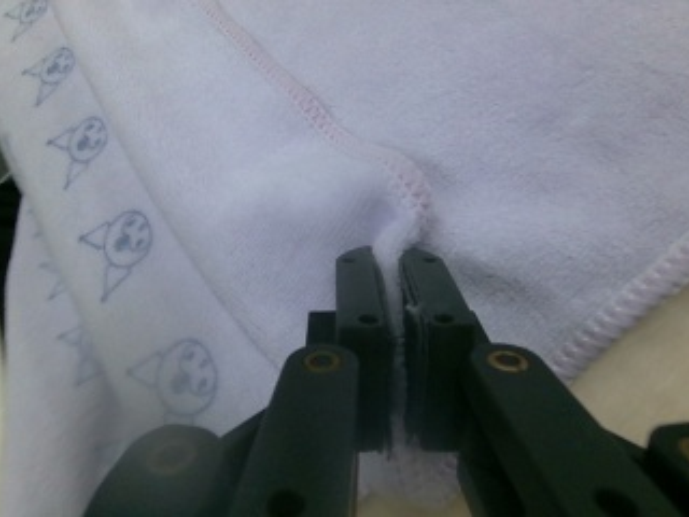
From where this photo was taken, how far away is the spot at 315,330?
8.6 centimetres

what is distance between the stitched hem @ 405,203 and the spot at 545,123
4.6 centimetres

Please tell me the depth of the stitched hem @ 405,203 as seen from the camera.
12.5 centimetres

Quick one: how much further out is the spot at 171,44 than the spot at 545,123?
7.1 centimetres

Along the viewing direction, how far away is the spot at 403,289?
9.5 centimetres

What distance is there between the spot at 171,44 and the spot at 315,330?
17.0 centimetres

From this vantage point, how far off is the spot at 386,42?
16.8 centimetres

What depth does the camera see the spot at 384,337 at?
7.7 centimetres

